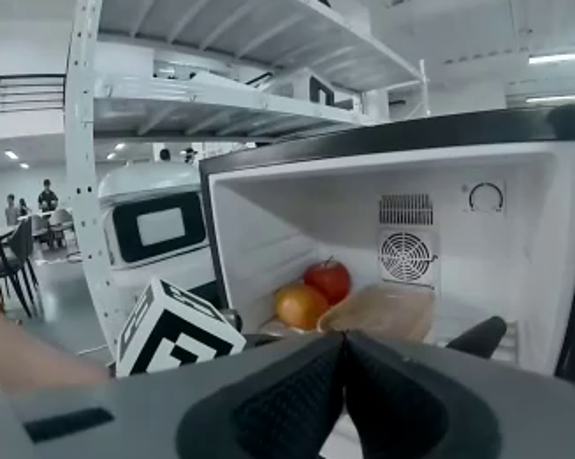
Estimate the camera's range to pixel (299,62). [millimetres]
1341 millimetres
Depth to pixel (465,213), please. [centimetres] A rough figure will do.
32 centimetres
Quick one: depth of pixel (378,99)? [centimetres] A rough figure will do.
201 centimetres
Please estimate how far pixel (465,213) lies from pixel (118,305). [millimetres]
649 millimetres
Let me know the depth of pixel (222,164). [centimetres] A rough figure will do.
32 centimetres
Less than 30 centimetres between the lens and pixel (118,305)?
nope
